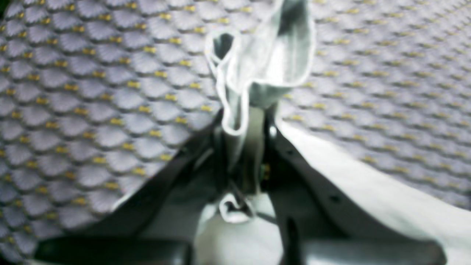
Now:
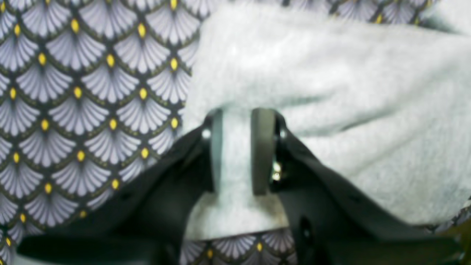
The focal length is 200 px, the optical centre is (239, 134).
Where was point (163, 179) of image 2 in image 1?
on the gripper
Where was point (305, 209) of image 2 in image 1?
on the gripper
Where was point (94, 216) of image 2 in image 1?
on the gripper
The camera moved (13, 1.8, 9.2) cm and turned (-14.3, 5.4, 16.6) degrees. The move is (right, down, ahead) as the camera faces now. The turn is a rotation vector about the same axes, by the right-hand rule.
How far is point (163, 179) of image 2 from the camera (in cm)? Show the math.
Same point in image 1: it moves with the camera, so can't triangulate
Depth by eye ≈ 6.9 cm
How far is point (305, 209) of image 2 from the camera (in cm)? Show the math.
Same point in image 1: it moves with the camera, so can't triangulate
Depth by eye ≈ 7.7 cm
